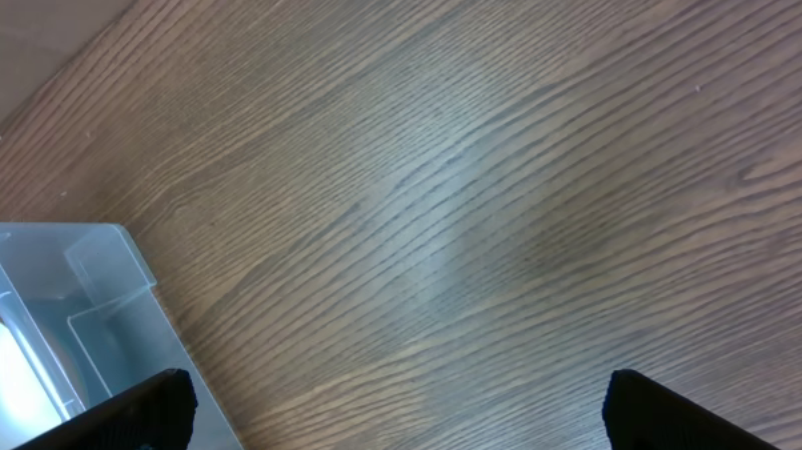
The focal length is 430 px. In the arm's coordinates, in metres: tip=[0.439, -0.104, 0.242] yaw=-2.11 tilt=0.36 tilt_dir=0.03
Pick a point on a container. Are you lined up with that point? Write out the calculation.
Container: at (64, 278)
Spot straight below the gripper: (459, 243)
Offset right in the picture ≈ -0.317 m
Offset up in the picture ≈ -0.035 m
Picture right, in the arm's axes = (cos(yaw), sin(yaw)) = (cos(-2.11), sin(-2.11)) = (-0.513, -0.858)
Picture up, in the arm's axes = (-sin(yaw), cos(yaw)) = (0.858, -0.513)
Move = offset right × picture right + offset up × picture up = -0.317 × (-0.513, -0.858) + (-0.035) × (0.858, -0.513) = (0.133, 0.290) m
Target = tip + move = (0.439, -0.104) + (0.133, 0.290) = (0.572, 0.186) m
Length of the move = √(0.133² + 0.290²) = 0.319 m
Lined up (within 0.02 m)? 0.319 ≥ 0.02, so no
